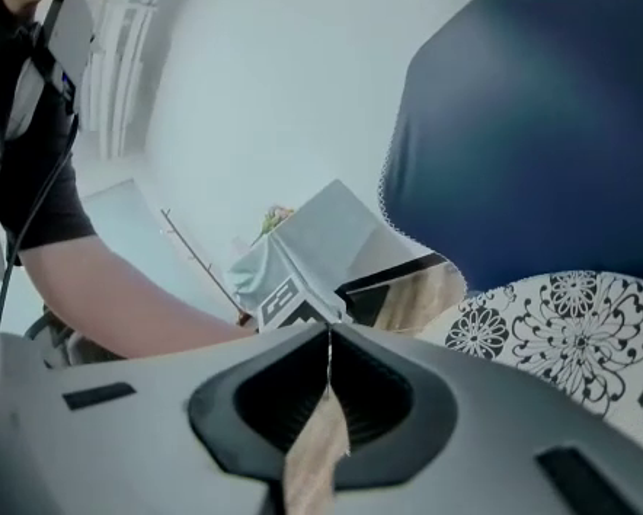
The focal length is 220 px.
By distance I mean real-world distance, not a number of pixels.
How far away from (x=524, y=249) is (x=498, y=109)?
17.1 cm

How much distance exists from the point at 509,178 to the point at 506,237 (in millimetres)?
78

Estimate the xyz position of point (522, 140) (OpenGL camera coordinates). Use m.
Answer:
(0.213, 0.114, -0.158)

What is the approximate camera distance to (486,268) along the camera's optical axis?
11.22 inches

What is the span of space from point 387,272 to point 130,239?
9.103 ft

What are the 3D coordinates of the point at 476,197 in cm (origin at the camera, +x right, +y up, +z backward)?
(19.5, 7.0, -23.3)

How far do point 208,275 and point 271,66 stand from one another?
236.4cm

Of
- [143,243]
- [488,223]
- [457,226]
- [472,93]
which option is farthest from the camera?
[143,243]

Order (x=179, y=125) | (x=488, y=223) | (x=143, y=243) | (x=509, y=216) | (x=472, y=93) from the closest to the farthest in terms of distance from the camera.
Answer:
1. (x=472, y=93)
2. (x=509, y=216)
3. (x=488, y=223)
4. (x=179, y=125)
5. (x=143, y=243)

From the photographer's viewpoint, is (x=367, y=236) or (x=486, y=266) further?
(x=367, y=236)

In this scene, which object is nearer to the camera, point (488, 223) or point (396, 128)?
point (488, 223)

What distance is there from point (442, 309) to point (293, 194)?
111.6 cm

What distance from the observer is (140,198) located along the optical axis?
2248 mm

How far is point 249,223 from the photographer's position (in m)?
1.80

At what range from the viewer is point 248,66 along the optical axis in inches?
39.68

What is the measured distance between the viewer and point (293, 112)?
1.07m

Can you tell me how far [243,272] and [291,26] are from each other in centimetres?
134.0

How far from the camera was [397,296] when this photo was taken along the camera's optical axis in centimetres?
131.6

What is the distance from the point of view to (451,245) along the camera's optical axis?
0.995 feet

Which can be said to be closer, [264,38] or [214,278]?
[264,38]

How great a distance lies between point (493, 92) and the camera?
0.16 m

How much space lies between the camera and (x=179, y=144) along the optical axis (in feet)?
5.67

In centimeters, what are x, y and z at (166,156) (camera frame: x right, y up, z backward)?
(-171.2, 104.4, -194.6)
